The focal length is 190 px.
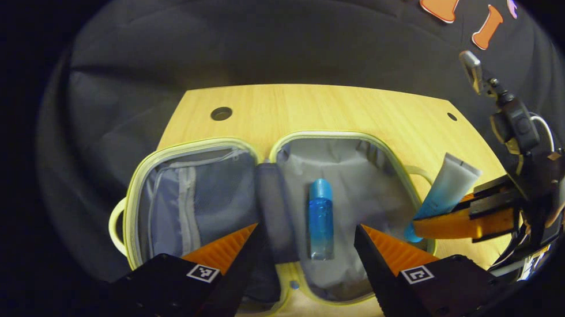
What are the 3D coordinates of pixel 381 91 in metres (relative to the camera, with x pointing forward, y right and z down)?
(0.589, 0.375, -0.293)

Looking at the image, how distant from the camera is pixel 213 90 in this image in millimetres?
525

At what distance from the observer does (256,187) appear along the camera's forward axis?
0.851 ft

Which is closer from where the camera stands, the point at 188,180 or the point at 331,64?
the point at 188,180

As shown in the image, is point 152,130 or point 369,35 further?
point 152,130

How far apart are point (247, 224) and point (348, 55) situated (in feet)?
1.75

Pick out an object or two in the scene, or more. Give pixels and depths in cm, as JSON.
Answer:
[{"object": "blue bottle", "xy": [320, 218], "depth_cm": 24.7}, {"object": "suitcase", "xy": [341, 164], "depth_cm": 36.1}]

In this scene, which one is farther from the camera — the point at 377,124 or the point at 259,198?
the point at 377,124

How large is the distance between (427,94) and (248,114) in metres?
0.79

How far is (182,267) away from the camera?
0.07 metres

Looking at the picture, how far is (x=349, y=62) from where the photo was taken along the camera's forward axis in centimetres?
45.8

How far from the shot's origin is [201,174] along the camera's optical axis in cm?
29.6

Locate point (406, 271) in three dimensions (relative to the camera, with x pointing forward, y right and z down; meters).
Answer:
(0.060, 0.058, 0.067)

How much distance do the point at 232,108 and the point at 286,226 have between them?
38.1 centimetres

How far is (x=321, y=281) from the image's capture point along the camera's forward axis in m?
0.22

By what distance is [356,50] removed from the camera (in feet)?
1.33

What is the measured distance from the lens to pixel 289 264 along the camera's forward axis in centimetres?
18.5

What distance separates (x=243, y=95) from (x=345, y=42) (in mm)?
338
